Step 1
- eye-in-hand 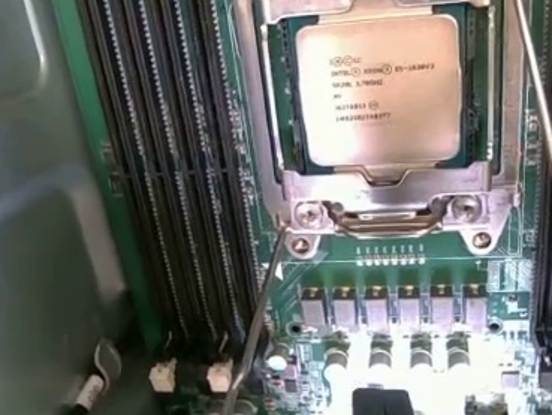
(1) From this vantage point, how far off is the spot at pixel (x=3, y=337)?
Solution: 15.6 cm.
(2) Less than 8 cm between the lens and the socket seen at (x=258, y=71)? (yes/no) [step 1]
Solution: No.
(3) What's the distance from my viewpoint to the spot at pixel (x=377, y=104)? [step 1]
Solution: 15.8 cm.
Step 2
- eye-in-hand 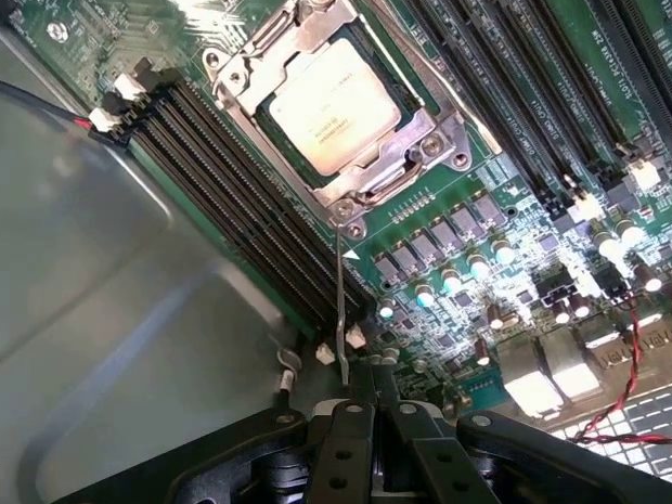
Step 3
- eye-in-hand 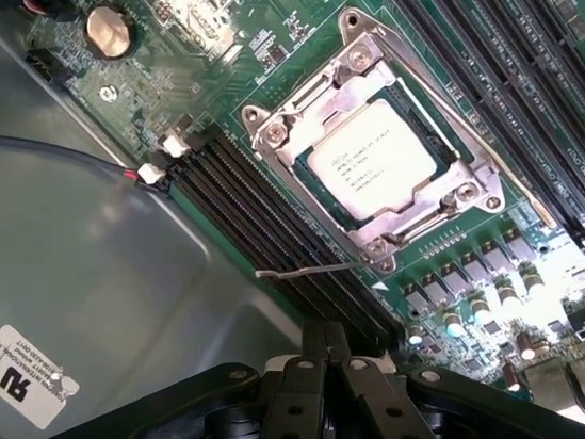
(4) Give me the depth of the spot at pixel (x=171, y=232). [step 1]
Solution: 19.4 cm.
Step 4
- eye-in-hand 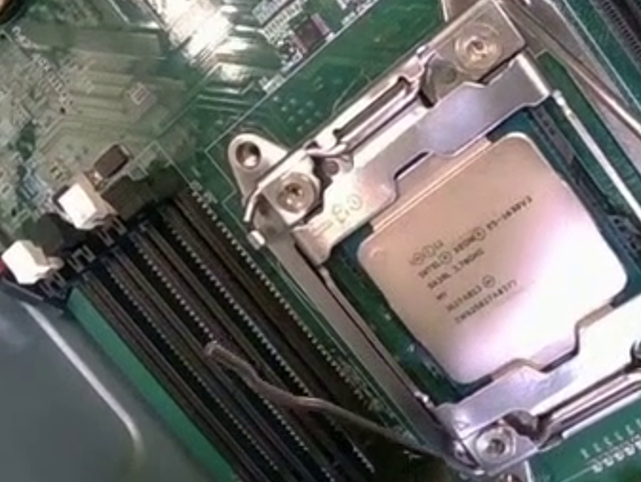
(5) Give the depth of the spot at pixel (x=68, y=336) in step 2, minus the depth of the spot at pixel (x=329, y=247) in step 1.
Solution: -4.8 cm.
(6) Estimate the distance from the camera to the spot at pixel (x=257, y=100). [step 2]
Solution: 17.3 cm.
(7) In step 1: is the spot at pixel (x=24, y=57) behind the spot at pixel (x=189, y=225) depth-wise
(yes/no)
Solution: No.
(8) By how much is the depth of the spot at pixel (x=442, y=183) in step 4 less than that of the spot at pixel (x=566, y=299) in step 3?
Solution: 4.6 cm.
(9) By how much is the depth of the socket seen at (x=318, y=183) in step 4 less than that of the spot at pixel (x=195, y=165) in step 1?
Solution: 2.5 cm.
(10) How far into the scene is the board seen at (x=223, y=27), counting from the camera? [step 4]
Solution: 15.7 cm.
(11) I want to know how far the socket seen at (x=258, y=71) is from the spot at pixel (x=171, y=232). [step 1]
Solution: 6.0 cm.
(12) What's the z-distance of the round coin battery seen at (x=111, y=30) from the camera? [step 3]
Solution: 17.6 cm.
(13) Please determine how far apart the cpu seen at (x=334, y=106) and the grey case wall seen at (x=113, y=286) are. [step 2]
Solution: 11.0 cm.
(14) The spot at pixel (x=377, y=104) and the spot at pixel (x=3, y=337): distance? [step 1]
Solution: 11.5 cm.
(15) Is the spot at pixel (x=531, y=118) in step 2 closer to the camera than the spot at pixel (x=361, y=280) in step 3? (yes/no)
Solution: Yes.
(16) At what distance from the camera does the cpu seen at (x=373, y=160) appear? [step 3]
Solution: 17.3 cm.
